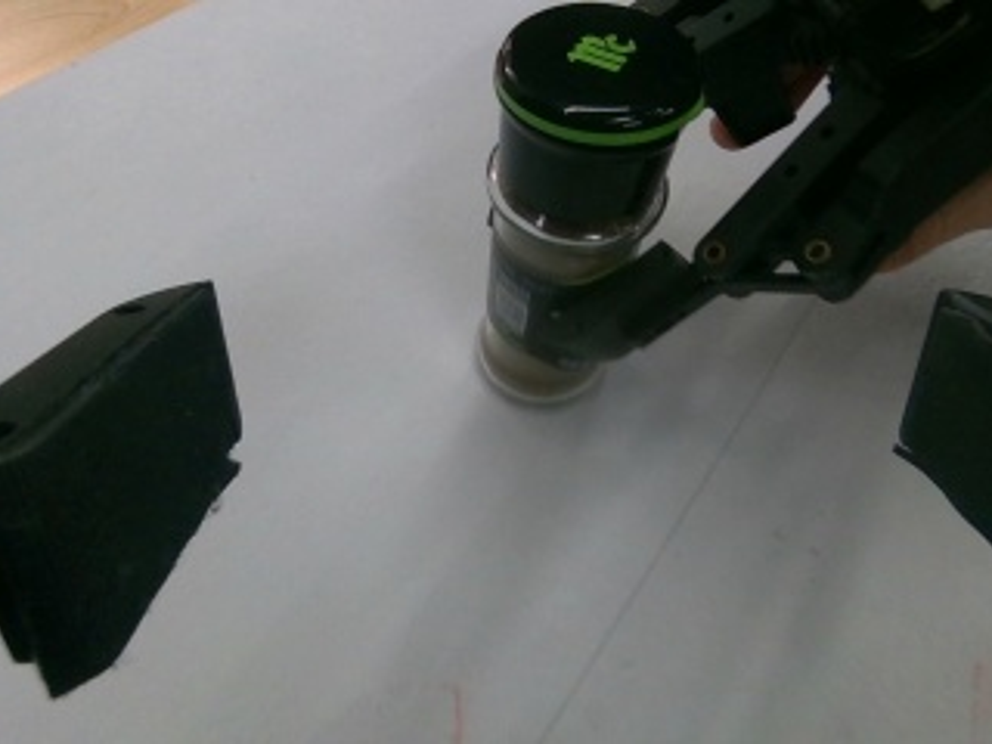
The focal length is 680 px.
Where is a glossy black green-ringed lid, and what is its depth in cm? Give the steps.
Position in the image: (596, 72)
Opposite edges: (497, 74), (699, 74)
Apparent span = 699 - 497 = 202 px
Physical span ~ 3.8 cm
Depth = focal length * physical span / apparent span = 680 * 3.8 / 202 = 12.8 cm
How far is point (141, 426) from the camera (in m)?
0.069
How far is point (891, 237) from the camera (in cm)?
14.0
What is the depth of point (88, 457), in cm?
6.2
